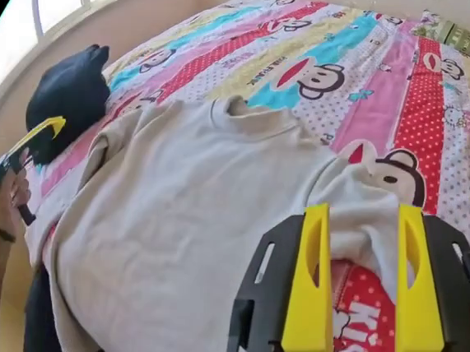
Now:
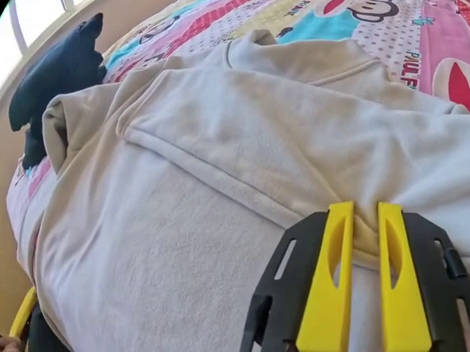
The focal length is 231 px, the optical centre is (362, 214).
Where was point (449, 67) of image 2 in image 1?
[353, 148]
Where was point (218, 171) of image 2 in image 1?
[172, 227]
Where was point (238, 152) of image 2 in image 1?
[182, 219]
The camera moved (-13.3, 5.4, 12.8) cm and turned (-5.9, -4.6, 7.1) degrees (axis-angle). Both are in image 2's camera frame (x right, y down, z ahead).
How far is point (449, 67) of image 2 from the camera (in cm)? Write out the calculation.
In image 1: (353, 148)
Lens distortion: too large to triangulate
Estimated depth ≈ 29.1 cm
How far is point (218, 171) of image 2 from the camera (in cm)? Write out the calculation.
In image 1: (172, 227)
Lens distortion: too large to triangulate
Estimated depth ≈ 15.3 cm
